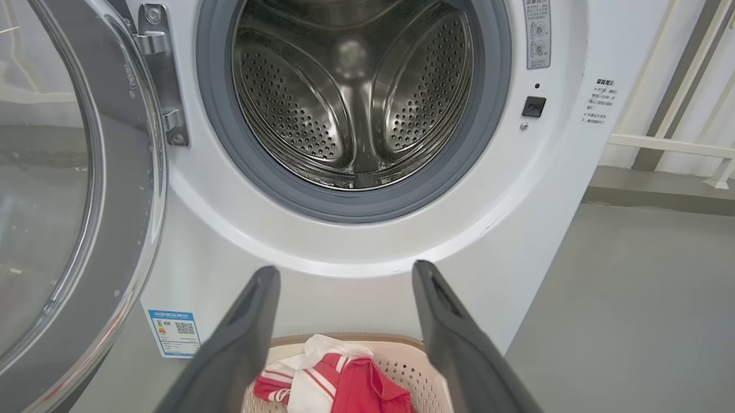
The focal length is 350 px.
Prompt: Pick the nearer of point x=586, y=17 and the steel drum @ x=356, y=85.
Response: Looks like point x=586, y=17.

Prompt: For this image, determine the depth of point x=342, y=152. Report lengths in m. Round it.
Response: I'd estimate 0.68 m.

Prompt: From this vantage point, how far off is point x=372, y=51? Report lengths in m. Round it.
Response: Around 0.59 m.

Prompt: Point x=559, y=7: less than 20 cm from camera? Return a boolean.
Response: false

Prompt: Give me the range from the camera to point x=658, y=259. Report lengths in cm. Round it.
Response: Somewhere near 95 cm.

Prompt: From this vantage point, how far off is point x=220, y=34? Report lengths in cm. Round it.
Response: It's 31 cm away.

